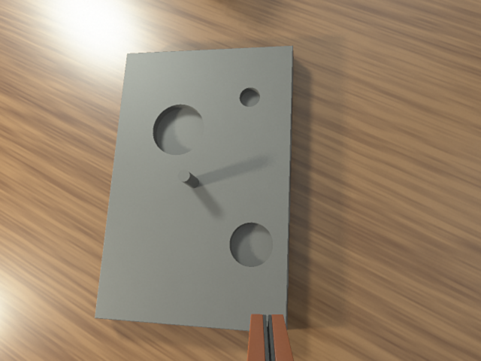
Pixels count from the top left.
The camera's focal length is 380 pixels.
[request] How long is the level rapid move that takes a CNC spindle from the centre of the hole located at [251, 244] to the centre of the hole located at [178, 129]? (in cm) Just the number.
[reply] 9.8
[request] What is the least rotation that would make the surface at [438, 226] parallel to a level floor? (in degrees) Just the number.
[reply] 0
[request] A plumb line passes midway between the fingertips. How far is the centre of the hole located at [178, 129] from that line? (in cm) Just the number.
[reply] 14.0
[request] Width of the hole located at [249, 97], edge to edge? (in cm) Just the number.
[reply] 1.5
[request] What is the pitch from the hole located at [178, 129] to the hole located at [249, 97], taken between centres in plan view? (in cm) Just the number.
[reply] 5.7
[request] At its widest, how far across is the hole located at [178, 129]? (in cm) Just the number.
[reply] 3.9
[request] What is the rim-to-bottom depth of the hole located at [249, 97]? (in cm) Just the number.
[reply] 0.6
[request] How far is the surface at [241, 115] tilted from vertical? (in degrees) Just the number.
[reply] 90
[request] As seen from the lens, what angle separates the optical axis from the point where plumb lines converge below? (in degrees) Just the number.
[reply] 15
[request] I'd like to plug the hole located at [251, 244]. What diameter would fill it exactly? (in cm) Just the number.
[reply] 2.9
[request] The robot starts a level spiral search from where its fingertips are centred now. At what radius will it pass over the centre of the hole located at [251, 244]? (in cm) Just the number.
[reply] 4.1
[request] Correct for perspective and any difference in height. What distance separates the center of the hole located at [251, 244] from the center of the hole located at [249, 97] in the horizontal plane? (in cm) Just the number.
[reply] 10.4
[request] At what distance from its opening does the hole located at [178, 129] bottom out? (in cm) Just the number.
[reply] 0.7
